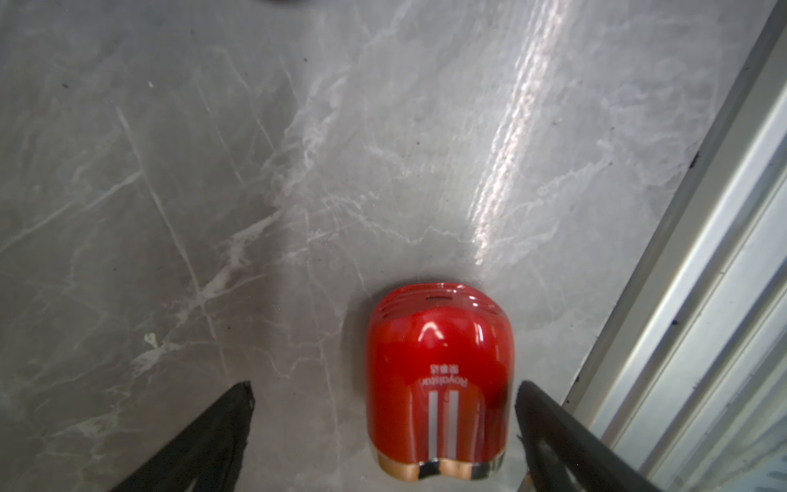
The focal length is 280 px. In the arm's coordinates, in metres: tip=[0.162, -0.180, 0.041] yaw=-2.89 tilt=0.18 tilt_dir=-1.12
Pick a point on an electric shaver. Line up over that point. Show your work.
Electric shaver: pixel (439, 365)
Where the gripper would land: (385, 396)
Offset right in the picture ≈ 0.017 m
Offset up in the picture ≈ 0.013 m
Picture right, in the arm's axes = (cos(yaw), sin(yaw)) = (cos(-2.89), sin(-2.89)) = (-0.969, -0.249)
Picture up, in the arm's axes = (-sin(yaw), cos(yaw)) = (0.249, -0.969)
Move = offset right × picture right + offset up × picture up = 0.017 × (-0.969, -0.249) + 0.013 × (0.249, -0.969) = (-0.013, -0.017) m
New position = tip + move = (0.162, -0.180) + (-0.013, -0.017) = (0.149, -0.197) m
Distance to move = √((-0.013)² + (-0.017)²) = 0.021 m
Lined up before moving (within 0.02 m)? 0.021 ≥ 0.02, so no
